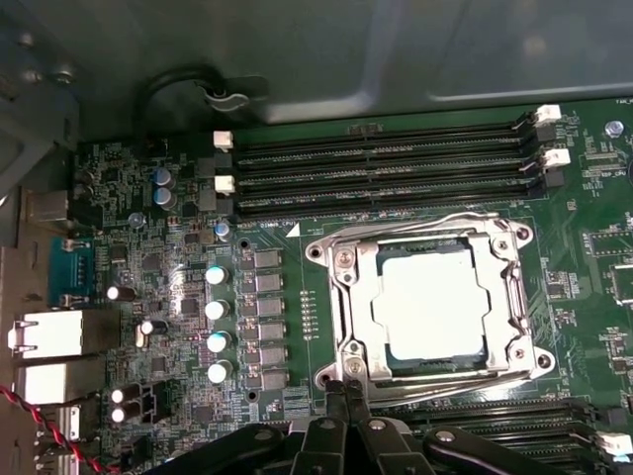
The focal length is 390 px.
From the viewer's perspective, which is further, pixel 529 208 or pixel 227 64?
pixel 529 208

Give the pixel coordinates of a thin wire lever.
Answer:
(424,223)

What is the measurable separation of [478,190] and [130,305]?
0.166m

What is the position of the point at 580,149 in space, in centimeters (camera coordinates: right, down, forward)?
(12.5, -4.4, 18.3)

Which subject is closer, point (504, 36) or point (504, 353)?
point (504, 36)

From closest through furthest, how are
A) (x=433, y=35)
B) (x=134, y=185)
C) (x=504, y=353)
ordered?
(x=433, y=35), (x=504, y=353), (x=134, y=185)

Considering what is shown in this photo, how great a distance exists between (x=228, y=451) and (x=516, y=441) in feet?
0.411

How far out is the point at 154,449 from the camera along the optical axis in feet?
0.542

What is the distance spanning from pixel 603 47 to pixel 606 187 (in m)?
0.062

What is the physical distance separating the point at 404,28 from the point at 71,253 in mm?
165

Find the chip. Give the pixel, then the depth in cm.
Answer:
(435, 303), 16.5 cm

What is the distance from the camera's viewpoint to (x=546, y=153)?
0.165 m

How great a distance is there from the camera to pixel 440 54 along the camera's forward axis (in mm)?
150

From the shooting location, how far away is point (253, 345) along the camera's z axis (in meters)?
0.170

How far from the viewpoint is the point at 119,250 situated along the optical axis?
0.588 feet

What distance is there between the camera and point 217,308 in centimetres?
16.7

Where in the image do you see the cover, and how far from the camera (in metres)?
(363, 299), 0.168 metres

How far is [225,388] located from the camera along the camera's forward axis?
16.9cm

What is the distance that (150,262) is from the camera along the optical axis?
17.9 cm

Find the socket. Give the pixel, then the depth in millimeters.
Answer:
(495, 357), 162 millimeters

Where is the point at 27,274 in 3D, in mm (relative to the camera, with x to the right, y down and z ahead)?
(-115, 13, 154)
